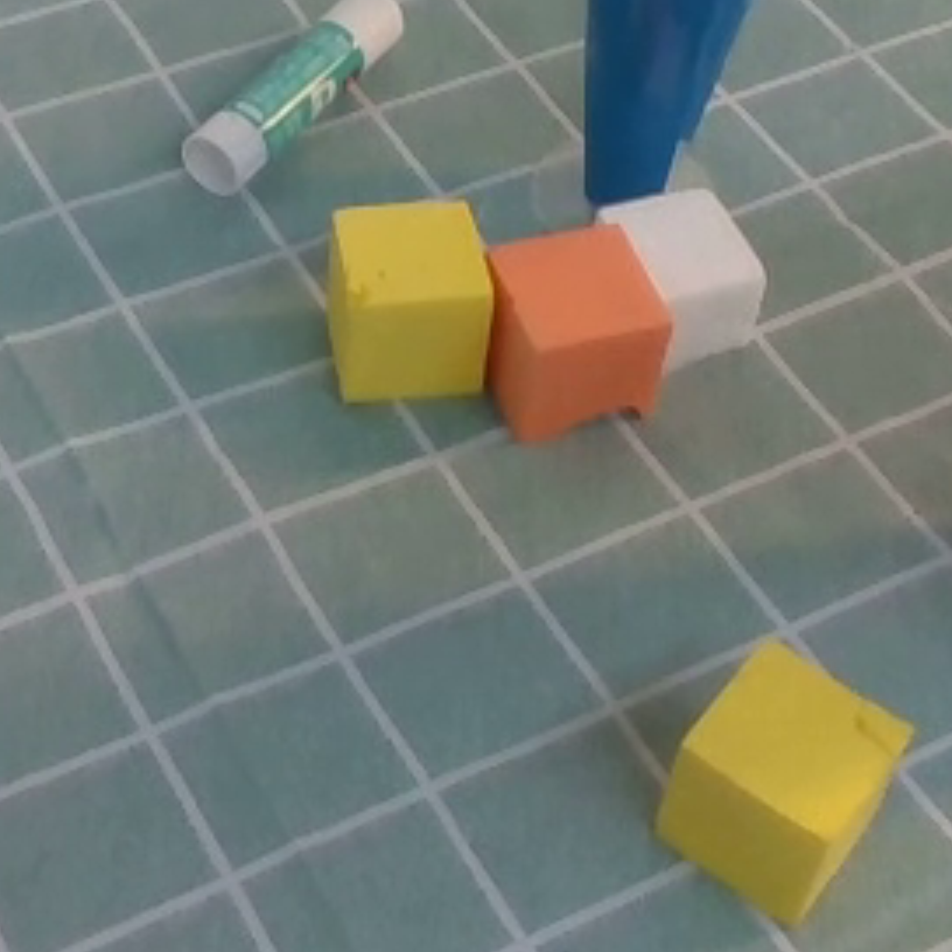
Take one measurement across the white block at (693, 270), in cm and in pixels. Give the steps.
True size ≈ 4.3 cm
Opposite edges: (660, 194), (728, 348)
Size in pixels = sqrt((728 - 660)^2 + (348 - 194)^2) = 168 px
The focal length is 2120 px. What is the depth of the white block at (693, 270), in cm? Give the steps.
Depth = focal length * true size / size in pixels = 2120 * 4.3 / 168 = 54.3 cm
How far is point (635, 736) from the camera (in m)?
0.473
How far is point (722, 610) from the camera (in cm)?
49.7
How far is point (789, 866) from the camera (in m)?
0.430
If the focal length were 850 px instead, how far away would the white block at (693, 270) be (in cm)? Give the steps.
Depth = focal length * true size / size in pixels = 850 * 4.3 / 168 = 21.8 cm
